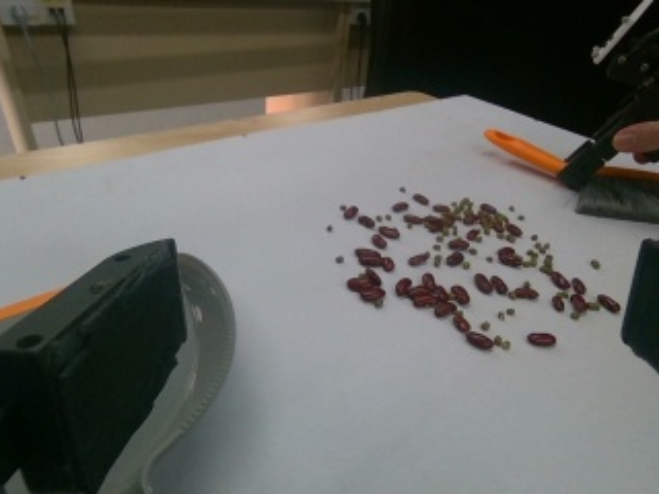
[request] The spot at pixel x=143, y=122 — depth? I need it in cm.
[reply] 153.9 cm
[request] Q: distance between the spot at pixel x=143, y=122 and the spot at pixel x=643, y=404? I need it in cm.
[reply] 161.6 cm
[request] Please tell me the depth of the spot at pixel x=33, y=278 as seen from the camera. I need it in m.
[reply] 0.265 m
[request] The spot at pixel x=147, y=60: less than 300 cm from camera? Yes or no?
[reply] yes
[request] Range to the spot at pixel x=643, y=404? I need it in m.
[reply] 0.216 m
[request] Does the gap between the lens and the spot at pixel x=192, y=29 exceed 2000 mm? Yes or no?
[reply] no
